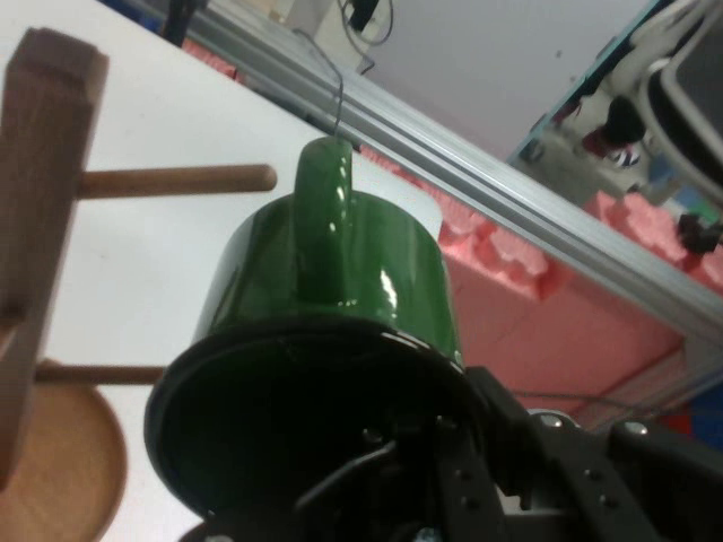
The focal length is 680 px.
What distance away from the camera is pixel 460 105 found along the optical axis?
111.6 centimetres

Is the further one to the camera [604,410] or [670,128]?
[670,128]

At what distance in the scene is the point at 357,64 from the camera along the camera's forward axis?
1078 millimetres

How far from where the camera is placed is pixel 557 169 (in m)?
2.073

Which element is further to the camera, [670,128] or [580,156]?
[580,156]

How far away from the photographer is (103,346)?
0.486 m

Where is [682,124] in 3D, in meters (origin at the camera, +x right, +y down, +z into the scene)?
(0.713, -0.326, 1.532)

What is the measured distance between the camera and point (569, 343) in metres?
1.248

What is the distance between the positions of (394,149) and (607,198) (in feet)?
1.436

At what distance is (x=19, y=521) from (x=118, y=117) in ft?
1.177

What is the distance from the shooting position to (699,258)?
3.692ft

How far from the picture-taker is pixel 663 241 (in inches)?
43.68

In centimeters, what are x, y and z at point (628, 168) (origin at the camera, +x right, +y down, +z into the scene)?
(93.1, -35.7, 240.2)

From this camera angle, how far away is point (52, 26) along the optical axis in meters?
0.643

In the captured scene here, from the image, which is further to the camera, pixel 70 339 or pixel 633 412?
pixel 633 412

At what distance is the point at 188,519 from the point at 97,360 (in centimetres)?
12.6

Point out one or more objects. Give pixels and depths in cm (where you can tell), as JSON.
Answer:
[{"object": "wooden peg", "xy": [181, 178], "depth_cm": 20.3}, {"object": "green mug", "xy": [339, 282]}]

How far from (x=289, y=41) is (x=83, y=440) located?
0.635m
